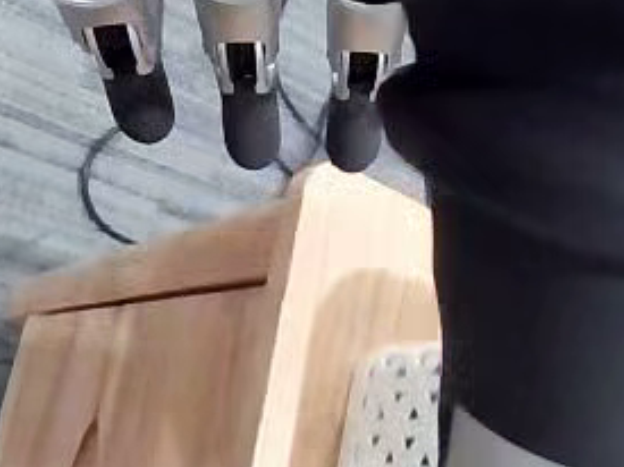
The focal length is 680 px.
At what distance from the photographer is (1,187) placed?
0.565 m

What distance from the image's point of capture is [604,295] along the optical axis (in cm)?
6.5

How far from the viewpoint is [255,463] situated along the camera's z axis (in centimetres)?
22.5

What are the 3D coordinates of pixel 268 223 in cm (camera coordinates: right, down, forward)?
(-1.6, -0.3, 26.7)

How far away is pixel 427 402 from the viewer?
0.208 m

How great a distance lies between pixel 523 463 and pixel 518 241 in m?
0.028

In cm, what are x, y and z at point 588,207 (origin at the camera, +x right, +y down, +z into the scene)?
(2.3, -0.2, 5.6)

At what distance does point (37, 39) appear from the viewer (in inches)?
23.34

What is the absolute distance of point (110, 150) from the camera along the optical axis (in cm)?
61.4

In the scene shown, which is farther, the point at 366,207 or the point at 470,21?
the point at 366,207

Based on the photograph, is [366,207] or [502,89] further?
[366,207]

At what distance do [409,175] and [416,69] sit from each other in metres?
0.728

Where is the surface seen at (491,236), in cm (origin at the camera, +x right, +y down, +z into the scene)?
(1.9, 0.0, 6.9)

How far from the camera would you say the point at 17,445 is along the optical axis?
46.6cm

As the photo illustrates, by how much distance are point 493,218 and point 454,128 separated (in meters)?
0.011

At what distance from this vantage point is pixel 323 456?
232 mm

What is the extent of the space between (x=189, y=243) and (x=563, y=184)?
28.7cm

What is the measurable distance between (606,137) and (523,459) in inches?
1.58

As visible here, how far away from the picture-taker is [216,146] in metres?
0.668
